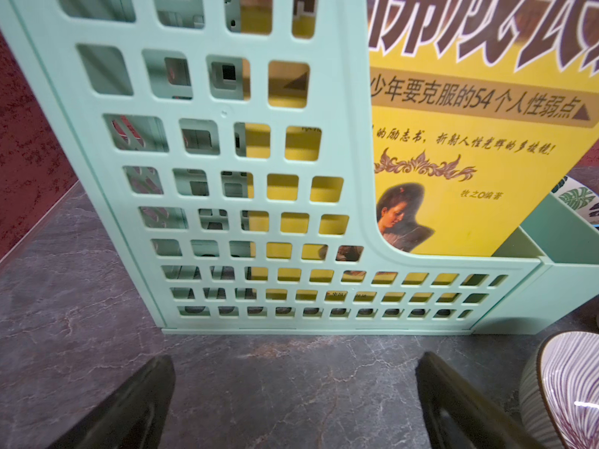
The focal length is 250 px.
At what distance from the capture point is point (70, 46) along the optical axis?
0.078 meters

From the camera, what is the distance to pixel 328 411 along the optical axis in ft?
0.558

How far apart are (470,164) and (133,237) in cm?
17.9

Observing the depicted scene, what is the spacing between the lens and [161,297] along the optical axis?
0.165 m

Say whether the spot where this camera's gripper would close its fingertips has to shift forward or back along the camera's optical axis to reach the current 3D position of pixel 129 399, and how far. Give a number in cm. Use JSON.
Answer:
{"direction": "back", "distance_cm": 2.4}

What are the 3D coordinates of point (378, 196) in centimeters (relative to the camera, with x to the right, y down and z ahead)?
(4.5, -1.5, 14.5)

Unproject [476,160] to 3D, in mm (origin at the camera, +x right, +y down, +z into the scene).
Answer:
(90, -31, 131)

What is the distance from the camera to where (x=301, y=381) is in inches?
7.11

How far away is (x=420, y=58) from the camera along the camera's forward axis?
0.100 metres

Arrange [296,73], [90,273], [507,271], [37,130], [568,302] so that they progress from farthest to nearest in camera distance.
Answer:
[37,130] → [90,273] → [568,302] → [507,271] → [296,73]

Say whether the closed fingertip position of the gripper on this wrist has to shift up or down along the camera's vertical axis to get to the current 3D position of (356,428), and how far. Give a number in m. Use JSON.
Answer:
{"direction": "down", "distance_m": 0.074}

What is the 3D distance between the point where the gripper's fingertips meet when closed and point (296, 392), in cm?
9.9

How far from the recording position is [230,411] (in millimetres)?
164

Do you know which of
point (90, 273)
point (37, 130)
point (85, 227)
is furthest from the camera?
point (37, 130)

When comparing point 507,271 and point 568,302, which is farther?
point 568,302

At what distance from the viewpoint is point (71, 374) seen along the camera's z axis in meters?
0.168

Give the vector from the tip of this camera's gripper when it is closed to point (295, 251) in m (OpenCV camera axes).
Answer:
(0.000, -0.036, 0.048)

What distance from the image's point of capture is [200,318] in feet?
0.599

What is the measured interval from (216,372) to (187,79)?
0.568 ft

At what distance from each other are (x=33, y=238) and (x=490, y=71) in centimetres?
36.9

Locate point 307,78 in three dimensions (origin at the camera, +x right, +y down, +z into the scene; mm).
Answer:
(3, -49, 89)

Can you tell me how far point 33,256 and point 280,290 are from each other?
0.783 feet

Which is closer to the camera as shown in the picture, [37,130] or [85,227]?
[85,227]

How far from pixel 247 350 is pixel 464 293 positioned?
0.161 meters

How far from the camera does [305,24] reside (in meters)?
0.079

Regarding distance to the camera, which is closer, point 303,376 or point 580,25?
point 580,25

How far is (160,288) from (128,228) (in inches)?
1.91
